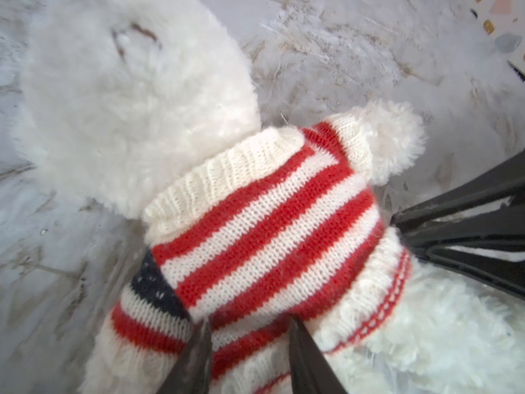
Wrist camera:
Compute the displacement from the fingertips to the striped sweater @ 263,231 in the end-effector frame.
a. right by 0.006 meters, up by 0.040 meters, forward by 0.013 meters
b. right by 0.006 meters, down by 0.040 meters, forward by 0.013 meters
=> a
